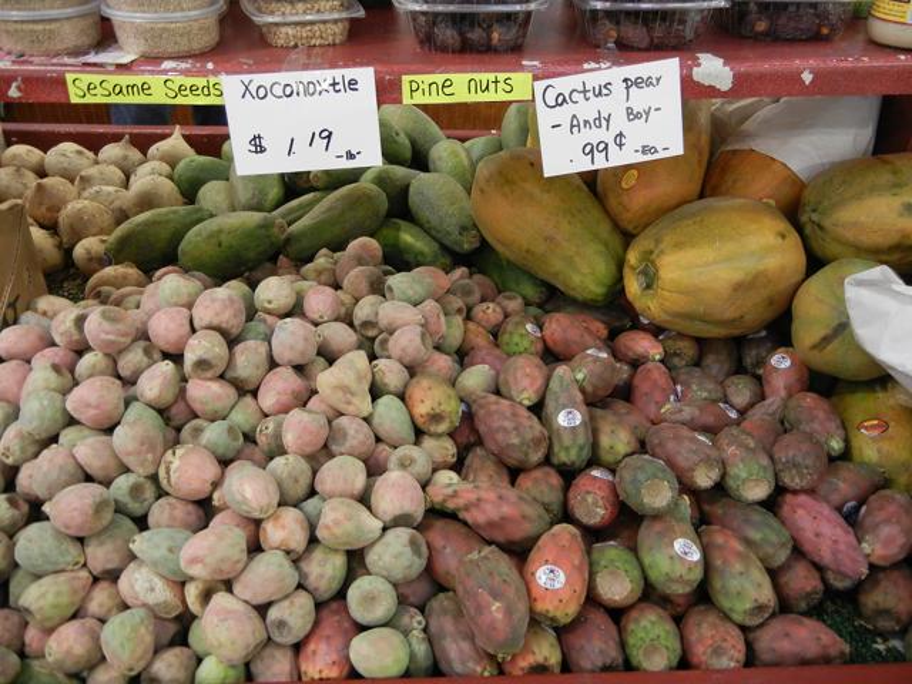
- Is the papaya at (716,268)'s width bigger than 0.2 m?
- no
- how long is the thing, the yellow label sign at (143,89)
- That's around 0.14 m.
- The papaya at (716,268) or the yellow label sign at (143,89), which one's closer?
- The yellow label sign is closest.
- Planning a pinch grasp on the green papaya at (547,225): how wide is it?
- 0.12 m, roughly.
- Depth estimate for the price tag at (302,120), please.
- Maybe 1.18 m.
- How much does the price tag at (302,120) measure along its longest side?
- My estimate is 0.14 m.
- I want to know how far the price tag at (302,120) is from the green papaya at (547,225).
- About 0.35 m, straight-line.
